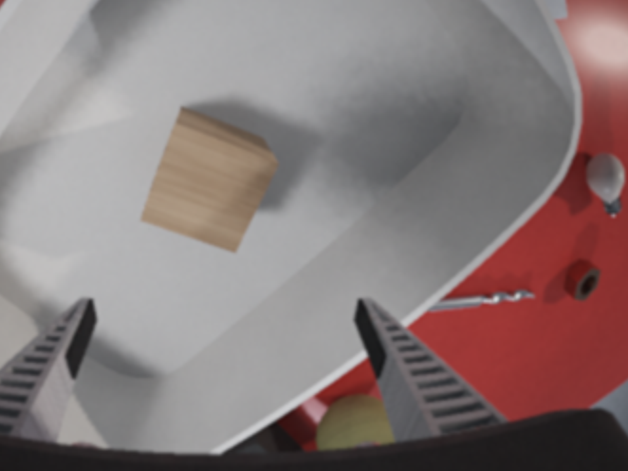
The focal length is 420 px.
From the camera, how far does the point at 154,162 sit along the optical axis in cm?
20.3

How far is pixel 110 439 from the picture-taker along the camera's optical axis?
0.213 m

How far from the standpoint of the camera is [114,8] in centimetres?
16.3

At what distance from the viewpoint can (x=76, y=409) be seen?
0.686 ft

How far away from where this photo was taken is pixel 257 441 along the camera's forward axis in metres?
0.264

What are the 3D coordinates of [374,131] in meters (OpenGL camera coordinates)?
(0.035, 0.057, -0.226)

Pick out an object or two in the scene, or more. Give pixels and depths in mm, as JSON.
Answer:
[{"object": "ball", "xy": [353, 422], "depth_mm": 282}, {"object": "nut", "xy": [577, 276], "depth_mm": 318}, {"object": "bulb", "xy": [606, 181], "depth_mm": 258}, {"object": "bin", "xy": [268, 40], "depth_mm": 190}, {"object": "block", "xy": [209, 181], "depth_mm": 169}]

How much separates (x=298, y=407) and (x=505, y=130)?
0.835 feet

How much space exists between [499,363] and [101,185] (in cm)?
36.7

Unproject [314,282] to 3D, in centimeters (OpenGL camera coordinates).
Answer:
(0.0, -2.6, -23.7)

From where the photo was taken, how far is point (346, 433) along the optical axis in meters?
0.278

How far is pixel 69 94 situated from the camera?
0.175m

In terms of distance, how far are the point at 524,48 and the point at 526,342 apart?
29.2 centimetres

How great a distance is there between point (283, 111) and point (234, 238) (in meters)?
0.073

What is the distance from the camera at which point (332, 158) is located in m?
0.227
